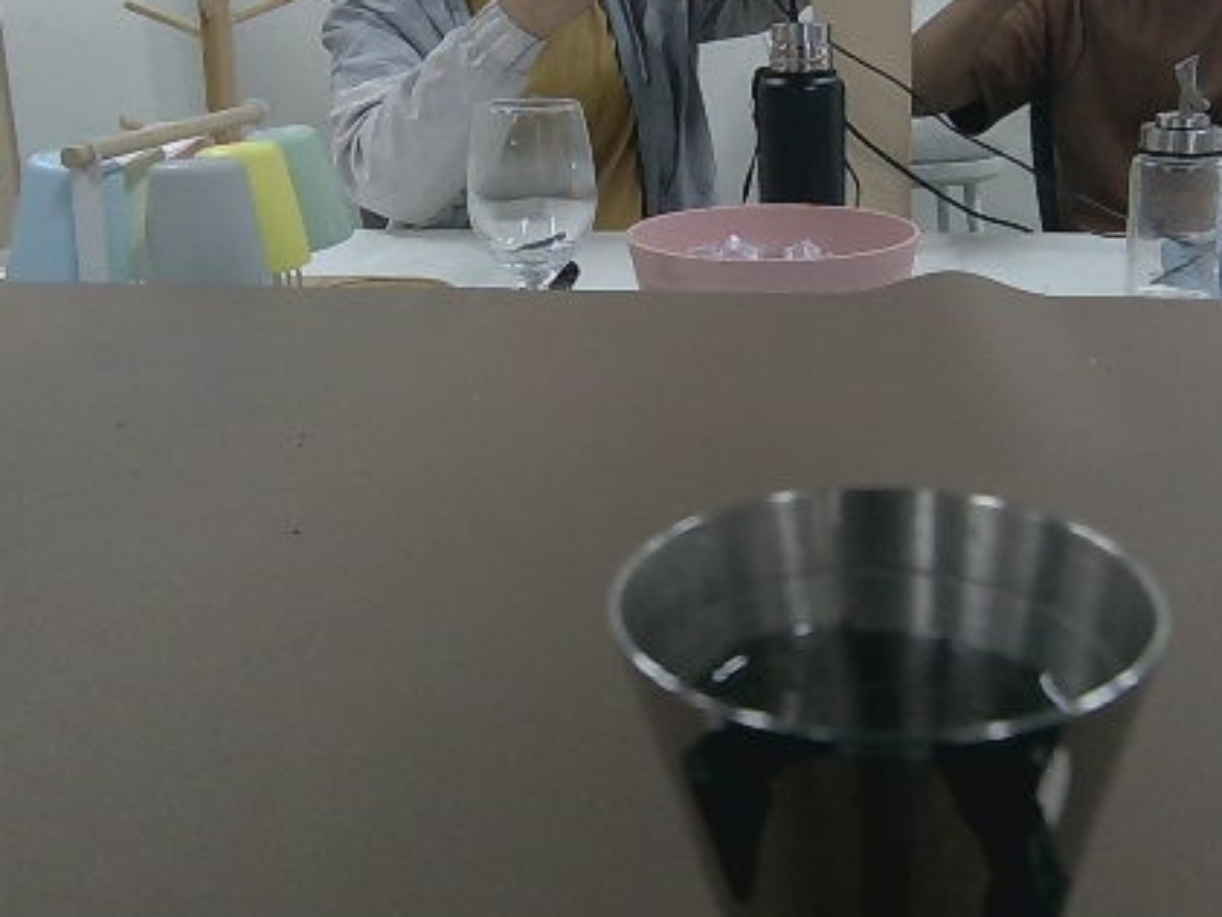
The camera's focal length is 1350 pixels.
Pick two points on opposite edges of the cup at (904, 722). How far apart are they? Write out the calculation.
Actual size ≈ 3.8 cm
Edges: (651, 722), (1130, 722)
Size in the image = 1130 - 651 = 479 px
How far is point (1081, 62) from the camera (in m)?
1.699
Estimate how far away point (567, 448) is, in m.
0.487
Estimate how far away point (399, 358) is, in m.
0.602
